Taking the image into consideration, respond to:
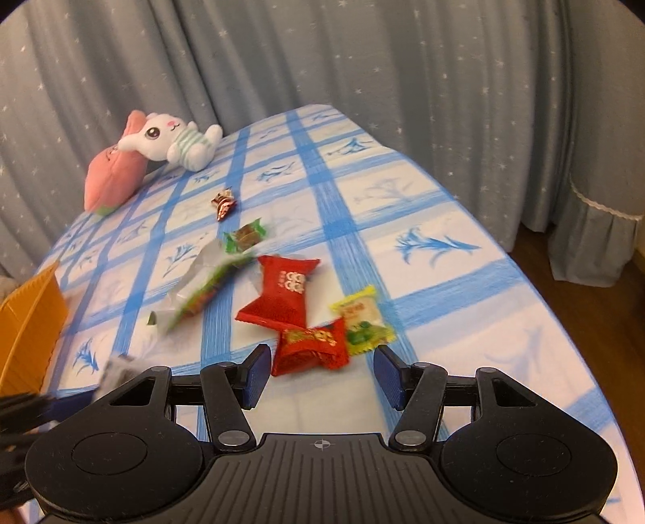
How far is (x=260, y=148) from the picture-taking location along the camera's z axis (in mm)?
496

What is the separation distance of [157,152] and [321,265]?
426 millimetres

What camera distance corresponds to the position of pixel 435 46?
0.66 metres

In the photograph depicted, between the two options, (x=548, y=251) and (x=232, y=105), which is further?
(x=548, y=251)

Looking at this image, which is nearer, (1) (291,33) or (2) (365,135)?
(2) (365,135)

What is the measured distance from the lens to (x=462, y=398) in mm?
83

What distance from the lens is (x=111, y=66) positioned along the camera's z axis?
1.729 ft

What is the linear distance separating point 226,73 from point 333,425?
773 mm

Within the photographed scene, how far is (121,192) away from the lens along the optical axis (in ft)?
1.70

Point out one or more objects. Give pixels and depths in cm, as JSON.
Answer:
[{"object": "green candy", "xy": [246, 236], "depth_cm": 28.3}, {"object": "pink plush", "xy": [113, 177], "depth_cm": 47.9}, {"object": "yellow-green packet", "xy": [363, 323], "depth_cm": 17.9}, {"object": "larger red packet", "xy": [282, 298], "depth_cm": 20.0}, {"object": "long white-green wrapper", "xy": [202, 286], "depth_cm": 22.8}, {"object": "brown-red candy", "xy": [224, 204], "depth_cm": 34.9}]

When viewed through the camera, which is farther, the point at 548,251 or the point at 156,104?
the point at 548,251

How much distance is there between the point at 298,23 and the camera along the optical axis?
1.828 ft

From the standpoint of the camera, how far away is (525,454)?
4.4cm

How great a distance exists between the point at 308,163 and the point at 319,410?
321mm

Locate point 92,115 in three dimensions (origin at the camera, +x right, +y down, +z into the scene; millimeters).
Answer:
(-640, -458, 567)

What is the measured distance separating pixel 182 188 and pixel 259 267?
31.9 cm

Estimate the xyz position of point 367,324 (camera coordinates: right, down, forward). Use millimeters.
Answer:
(27, 27, 178)

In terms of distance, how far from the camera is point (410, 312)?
188 millimetres
